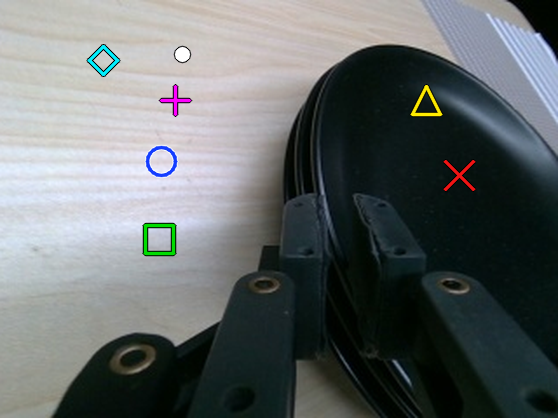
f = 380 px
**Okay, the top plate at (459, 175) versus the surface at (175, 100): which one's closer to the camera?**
the surface at (175, 100)

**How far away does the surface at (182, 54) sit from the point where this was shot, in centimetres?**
roughly 19.2 centimetres

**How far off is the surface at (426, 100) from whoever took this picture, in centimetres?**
roughly 21.9 centimetres

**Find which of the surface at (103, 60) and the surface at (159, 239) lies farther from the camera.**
the surface at (103, 60)

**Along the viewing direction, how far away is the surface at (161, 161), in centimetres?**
roughly 16.0 centimetres

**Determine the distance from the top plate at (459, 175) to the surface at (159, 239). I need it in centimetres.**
roughly 17.0 centimetres

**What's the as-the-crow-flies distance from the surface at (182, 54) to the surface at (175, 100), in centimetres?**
roughly 3.1 centimetres

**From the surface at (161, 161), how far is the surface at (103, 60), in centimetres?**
roughly 5.4 centimetres

